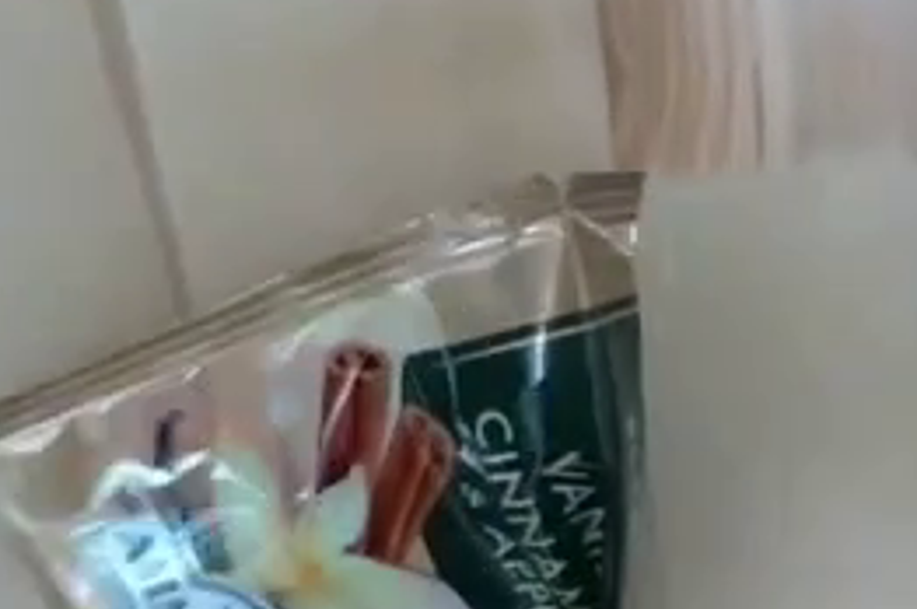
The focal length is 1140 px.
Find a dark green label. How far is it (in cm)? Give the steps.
Position in the image: (533, 390)
Opposite edges: (441, 500), (628, 475)
Apparent span = sqrt((628 - 441)^2 + (500 - 475)^2) = 189 px
Physical span ≈ 1.9 cm
Distance from the camera = focal length * physical span / apparent span = 1140 * 1.9 / 189 = 11.5 cm
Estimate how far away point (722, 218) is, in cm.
11.2
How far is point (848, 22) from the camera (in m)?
0.106
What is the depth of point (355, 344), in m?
0.112
